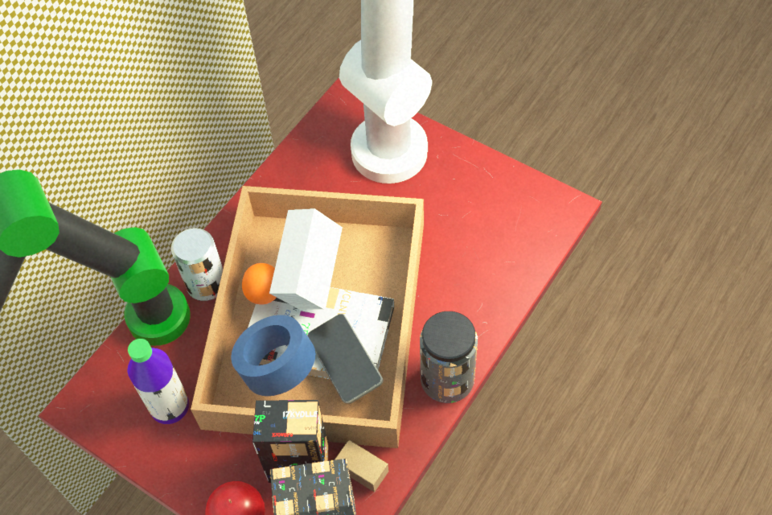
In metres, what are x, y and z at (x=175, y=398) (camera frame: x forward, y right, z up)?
(1.504, -0.309, -0.207)

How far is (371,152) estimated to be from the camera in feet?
5.778

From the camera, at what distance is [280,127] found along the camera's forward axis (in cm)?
294.1

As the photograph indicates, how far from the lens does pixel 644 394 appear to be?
2.463 metres

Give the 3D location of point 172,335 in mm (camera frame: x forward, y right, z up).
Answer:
(1609, -336, -122)

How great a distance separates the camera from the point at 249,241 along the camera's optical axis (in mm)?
1719

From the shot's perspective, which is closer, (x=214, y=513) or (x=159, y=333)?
(x=214, y=513)

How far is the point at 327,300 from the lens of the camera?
5.311 ft

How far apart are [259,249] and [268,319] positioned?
199 millimetres

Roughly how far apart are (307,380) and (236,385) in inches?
4.36

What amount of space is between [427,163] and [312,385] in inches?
18.20

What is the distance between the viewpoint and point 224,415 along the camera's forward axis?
1.487 meters

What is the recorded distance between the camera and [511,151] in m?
2.864

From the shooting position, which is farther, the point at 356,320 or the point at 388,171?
the point at 388,171

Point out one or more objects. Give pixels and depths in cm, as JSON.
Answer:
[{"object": "can", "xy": [198, 263], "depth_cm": 156.5}, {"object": "jar", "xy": [448, 356], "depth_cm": 142.5}]

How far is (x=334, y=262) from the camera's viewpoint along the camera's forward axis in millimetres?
1690

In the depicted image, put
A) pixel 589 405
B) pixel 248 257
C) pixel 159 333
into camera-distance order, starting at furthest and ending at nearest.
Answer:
1. pixel 589 405
2. pixel 248 257
3. pixel 159 333

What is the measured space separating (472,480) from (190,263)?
1.073m
